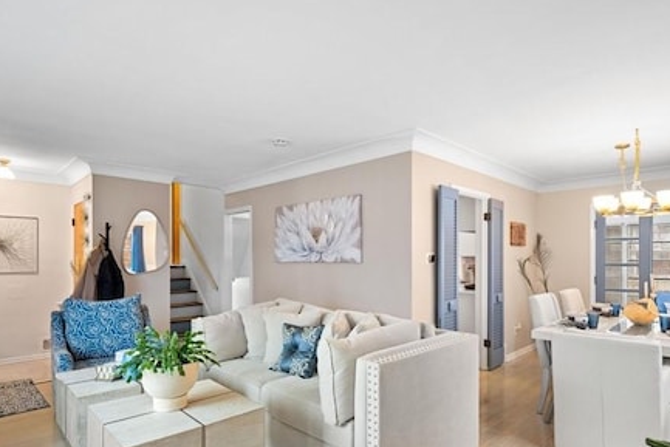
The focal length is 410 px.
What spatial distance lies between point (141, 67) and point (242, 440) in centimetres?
214

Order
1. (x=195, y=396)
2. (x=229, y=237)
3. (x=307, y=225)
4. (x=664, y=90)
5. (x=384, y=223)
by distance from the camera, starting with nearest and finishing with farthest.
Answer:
(x=195, y=396), (x=664, y=90), (x=384, y=223), (x=307, y=225), (x=229, y=237)

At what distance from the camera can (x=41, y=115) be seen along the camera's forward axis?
339 centimetres

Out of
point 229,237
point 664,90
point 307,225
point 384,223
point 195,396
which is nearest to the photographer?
point 195,396

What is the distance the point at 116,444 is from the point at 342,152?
3.31 meters

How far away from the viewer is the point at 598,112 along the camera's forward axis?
3.14 metres

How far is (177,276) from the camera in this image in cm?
708

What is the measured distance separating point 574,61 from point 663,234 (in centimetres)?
388

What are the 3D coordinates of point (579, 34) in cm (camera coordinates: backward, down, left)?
(-210, -93, -122)

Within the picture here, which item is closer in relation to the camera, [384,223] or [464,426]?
[464,426]

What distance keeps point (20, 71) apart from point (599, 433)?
413cm

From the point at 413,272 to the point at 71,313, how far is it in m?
2.93

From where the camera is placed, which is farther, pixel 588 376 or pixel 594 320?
pixel 594 320

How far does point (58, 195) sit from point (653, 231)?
7590 mm

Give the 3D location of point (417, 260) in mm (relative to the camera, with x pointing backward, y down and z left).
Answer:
(-3822, 362, -776)

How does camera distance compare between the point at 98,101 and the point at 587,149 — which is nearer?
the point at 98,101

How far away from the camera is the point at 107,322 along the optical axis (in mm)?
3536

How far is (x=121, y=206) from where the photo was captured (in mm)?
5135

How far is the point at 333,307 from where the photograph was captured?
14.7 ft

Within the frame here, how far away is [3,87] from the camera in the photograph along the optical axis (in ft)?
9.43

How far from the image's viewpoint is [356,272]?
4.24m

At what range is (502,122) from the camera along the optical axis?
343cm

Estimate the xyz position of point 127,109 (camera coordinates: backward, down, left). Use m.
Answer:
(-3.25, -0.83, 1.53)
